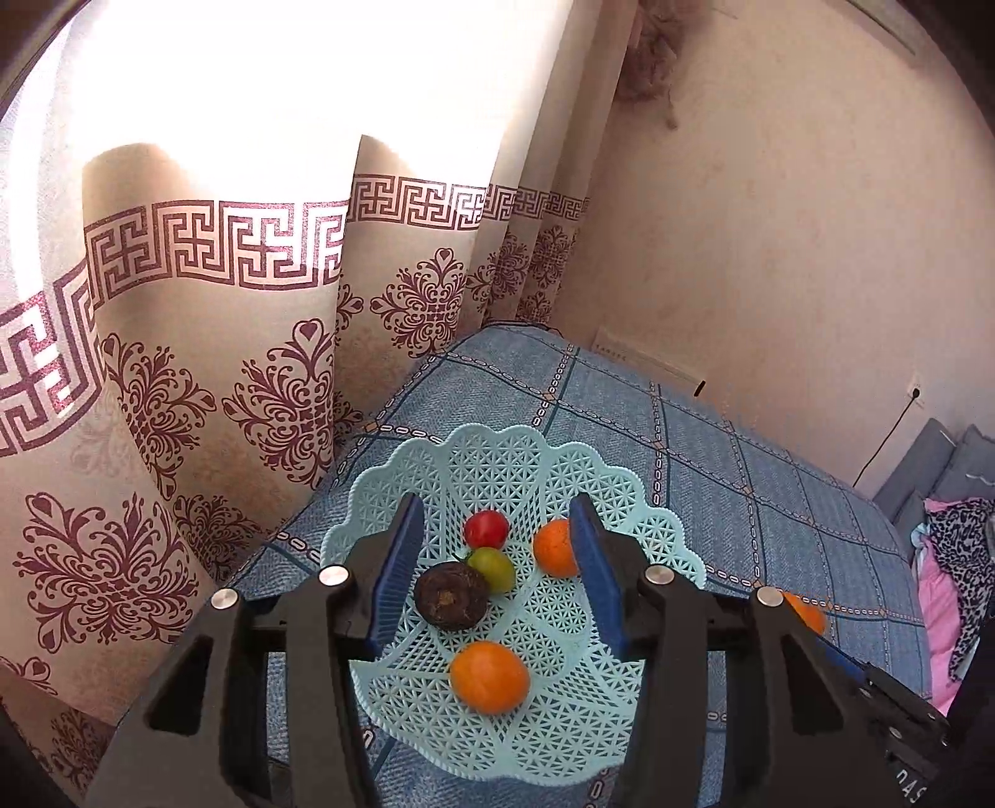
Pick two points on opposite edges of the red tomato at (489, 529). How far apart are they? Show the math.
Physical span ≈ 2.8 cm
Edges: (463, 529), (509, 529)
Apparent span = 509 - 463 = 46 px
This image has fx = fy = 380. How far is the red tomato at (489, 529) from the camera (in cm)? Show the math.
Depth = focal length × physical span / apparent span = 380 × 2.8 / 46 = 23.1 cm
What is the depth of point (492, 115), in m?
0.315
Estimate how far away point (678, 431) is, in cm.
42.0
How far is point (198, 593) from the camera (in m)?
0.164
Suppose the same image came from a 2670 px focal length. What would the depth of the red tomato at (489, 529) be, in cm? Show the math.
Depth = focal length × physical span / apparent span = 2670 × 2.8 / 46 = 162.5 cm
